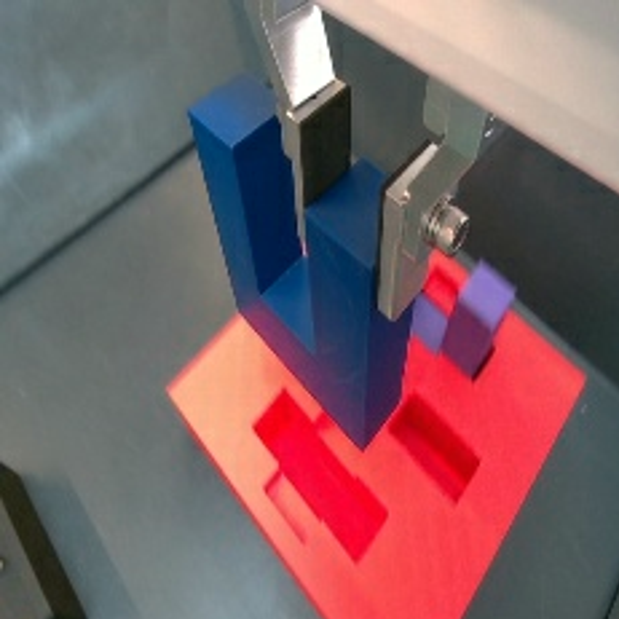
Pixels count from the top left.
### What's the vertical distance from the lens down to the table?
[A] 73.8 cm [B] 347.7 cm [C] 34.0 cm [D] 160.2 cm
C

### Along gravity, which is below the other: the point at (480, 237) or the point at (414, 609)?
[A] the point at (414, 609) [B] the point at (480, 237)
B

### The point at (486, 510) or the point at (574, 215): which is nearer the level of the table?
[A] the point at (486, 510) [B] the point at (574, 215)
A

